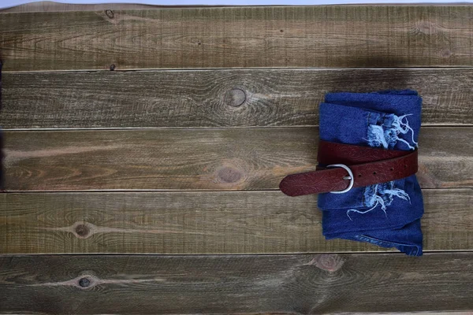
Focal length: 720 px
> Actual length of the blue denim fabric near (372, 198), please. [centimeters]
28.6 centimeters
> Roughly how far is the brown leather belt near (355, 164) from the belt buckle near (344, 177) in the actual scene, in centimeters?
3.8 centimeters
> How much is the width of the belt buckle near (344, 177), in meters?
0.049 meters
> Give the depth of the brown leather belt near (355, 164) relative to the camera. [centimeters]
133.3 centimeters
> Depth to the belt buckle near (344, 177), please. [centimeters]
131.3 centimeters
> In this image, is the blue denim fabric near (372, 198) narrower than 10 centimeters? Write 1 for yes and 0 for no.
0
